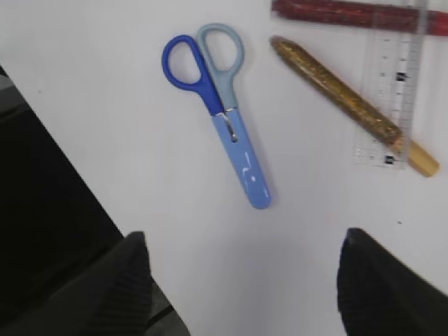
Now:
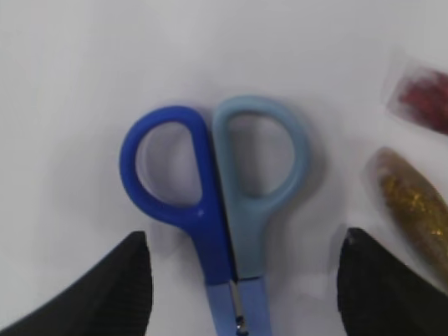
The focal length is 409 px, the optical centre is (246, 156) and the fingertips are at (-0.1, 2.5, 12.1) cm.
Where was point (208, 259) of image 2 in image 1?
[209, 101]
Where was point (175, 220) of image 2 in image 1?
[191, 89]
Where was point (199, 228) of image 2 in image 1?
[202, 90]
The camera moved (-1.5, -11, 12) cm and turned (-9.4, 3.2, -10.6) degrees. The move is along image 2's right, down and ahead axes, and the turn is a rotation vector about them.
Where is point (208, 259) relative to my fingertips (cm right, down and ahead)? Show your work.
Same point in image 1: (209, 101)
Lens distortion: small
Corrected for the turn = (209, 101) rotated by (9.4, -3.2, 10.6) degrees = (202, 22)
Shift in y = 22 - 259 = -237 px
Pixels from centre = 22 - 156 = -134 px
Depth = (focal length · move down - pixels from centre · move ahead) / shift = (409 · (-11) - (-134) · 12) / (-237) = (-4499 - (-1608)) / (-237) = -2891 / (-237) = 12.2 cm
Right of the camera = (x - centre x) · depth / focal length = (208 - 246) · 12.2 / 409 = -1.1 cm
Down from the camera = (y - centre y) · depth / focal length = (259 - 156) · 12.2 / 409 = 3.1 cm
From the fingertips = (right, down, depth) - fingertips = (-1.1, 3.1, 12.2) - (-0.1, 2.5, 12.1) = (-1.0, 0.6, 0.1) cm
Between the fingers? yes
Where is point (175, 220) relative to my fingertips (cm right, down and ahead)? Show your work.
Same point in image 1: (191, 89)
Lens distortion: small
Corrected for the turn = (191, 89) rotated by (9.4, -3.2, 10.6) degrees = (185, 5)
Shift in y = 5 - 220 = -215 px
Pixels from centre = 5 - 156 = -151 px
Depth = (focal length · move down - pixels from centre · move ahead) / shift = (409 · (-11) - (-151) · 12) / (-215) = (-4499 - (-1812)) / (-215) = -2687 / (-215) = 12.5 cm
Right of the camera = (x - centre x) · depth / focal length = (175 - 246) · 12.5 / 409 = -2.2 cm
Down from the camera = (y - centre y) · depth / focal length = (220 - 156) · 12.5 / 409 = 2.0 cm
From the fingertips = (right, down, depth) - fingertips = (-2.2, 2.0, 12.5) - (-0.1, 2.5, 12.1) = (-2.1, -0.5, 0.4) cm
Between the fingers? maybe
